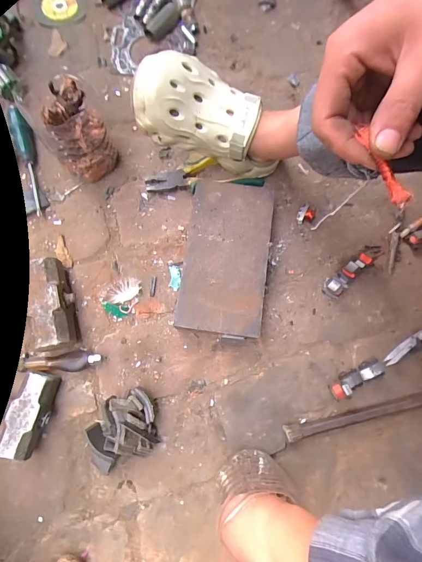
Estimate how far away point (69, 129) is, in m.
0.452
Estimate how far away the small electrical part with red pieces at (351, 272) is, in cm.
51.7
